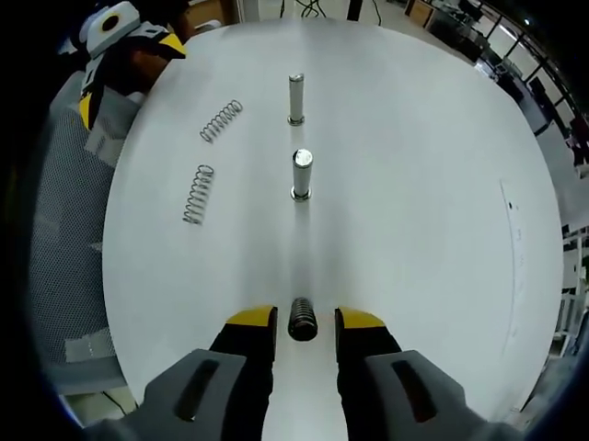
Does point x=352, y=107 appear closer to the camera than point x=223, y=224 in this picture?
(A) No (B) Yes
A

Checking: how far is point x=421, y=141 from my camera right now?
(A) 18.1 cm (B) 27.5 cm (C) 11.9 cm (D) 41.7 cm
A

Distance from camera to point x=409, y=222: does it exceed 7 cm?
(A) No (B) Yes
B

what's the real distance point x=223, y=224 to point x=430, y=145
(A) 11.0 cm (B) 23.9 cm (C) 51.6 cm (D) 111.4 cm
B

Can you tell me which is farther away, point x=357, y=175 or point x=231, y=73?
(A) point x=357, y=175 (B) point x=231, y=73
B

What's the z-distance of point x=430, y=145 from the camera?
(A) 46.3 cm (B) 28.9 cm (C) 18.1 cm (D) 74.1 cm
C

